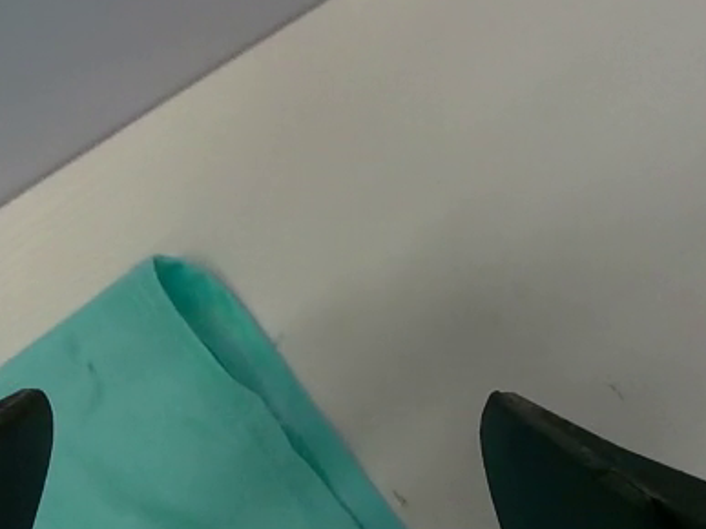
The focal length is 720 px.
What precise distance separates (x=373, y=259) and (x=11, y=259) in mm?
138

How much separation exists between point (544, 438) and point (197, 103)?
20.6 centimetres

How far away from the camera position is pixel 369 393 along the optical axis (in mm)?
248

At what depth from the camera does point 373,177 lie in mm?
267

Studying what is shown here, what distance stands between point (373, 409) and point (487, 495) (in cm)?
4.6

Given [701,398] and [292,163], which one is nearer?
[701,398]

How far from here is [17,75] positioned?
21.7cm

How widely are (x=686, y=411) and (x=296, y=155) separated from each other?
0.520ft

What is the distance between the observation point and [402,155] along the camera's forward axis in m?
0.269

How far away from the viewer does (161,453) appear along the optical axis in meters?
0.245

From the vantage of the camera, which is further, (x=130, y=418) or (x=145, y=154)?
(x=145, y=154)

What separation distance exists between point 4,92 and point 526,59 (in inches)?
7.20

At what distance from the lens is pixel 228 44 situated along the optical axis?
27.1cm

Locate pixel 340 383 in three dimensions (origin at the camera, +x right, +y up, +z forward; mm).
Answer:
(-5, -41, 249)

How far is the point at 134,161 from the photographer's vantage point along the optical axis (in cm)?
27.3

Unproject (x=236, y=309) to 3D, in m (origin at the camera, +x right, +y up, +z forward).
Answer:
(-0.042, -0.016, 0.257)

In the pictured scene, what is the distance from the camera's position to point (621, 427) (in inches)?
9.53

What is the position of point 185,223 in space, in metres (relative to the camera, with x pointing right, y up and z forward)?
(-0.063, 0.015, 0.266)

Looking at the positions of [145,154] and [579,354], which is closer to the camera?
[579,354]

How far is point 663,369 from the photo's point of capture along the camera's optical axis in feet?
0.808

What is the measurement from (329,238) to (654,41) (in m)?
0.136
